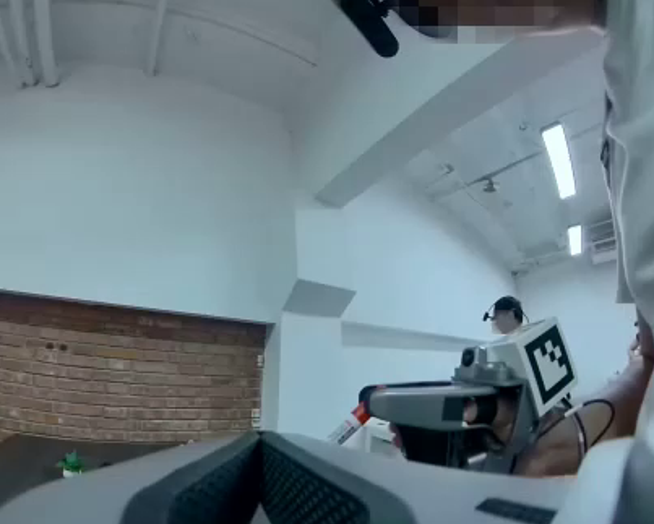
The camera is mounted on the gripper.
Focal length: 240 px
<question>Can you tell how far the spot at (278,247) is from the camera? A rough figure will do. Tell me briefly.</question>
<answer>About 1.4 metres from the camera.</answer>
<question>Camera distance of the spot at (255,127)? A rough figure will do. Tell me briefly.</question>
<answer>1.7 metres from the camera.</answer>
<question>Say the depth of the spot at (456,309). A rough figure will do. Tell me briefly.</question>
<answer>Maybe 2.7 metres.</answer>
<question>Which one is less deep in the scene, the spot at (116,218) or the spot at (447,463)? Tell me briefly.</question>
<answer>The spot at (447,463) is closest.</answer>
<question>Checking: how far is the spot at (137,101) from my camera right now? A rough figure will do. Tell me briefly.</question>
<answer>That's 1.2 metres.</answer>
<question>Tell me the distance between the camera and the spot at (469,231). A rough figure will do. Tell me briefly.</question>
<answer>The camera is 3.7 metres from the spot at (469,231).</answer>
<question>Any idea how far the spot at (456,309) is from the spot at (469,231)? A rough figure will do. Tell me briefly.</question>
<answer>My estimate is 1.6 metres.</answer>
